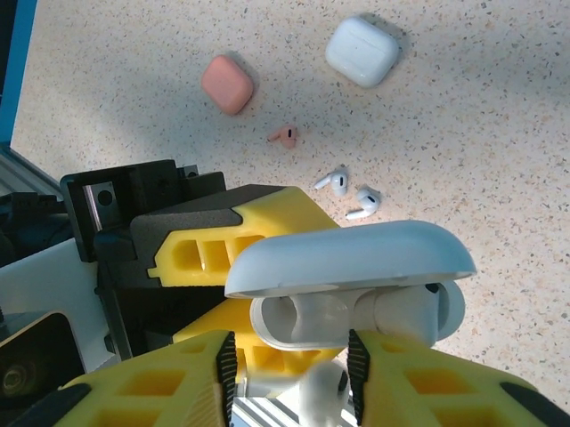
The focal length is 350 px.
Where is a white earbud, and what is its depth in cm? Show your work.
Pixel: (369, 200)
Edges: (359, 218), (372, 192)
Apparent size = √((372 − 359)² + (218 − 192)²) = 29 px
Physical size ≈ 2.5 cm
Distance from the camera = focal length × physical size ÷ apparent size = 350 × 2.5 ÷ 29 = 30.2 cm
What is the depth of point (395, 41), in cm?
28.3
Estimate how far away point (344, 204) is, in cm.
32.1
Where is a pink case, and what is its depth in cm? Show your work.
Pixel: (226, 84)
Edges: (212, 99), (241, 69)
Apparent size = √((241 − 212)² + (99 − 69)²) = 42 px
Physical size ≈ 4.3 cm
Distance from the camera = focal length × physical size ÷ apparent size = 350 × 4.3 ÷ 42 = 35.8 cm
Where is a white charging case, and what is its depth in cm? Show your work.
Pixel: (361, 51)
Edges: (333, 34), (389, 69)
Apparent size = √((389 − 333)² + (69 − 34)²) = 66 px
Physical size ≈ 5.8 cm
Distance from the camera = focal length × physical size ÷ apparent size = 350 × 5.8 ÷ 66 = 30.8 cm
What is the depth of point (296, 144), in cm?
34.1
